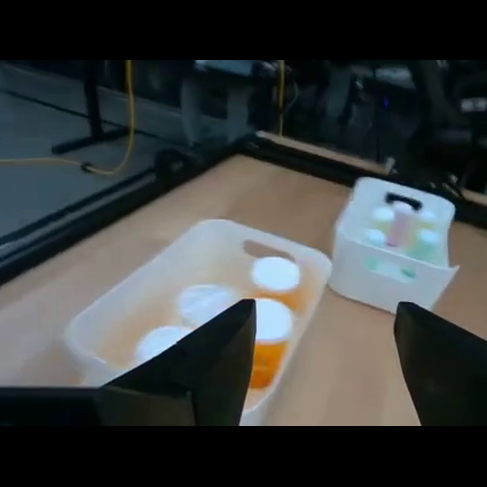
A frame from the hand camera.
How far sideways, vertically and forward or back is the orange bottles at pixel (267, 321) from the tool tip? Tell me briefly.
Approximately 3.1cm left, 9.5cm down and 16.4cm forward.
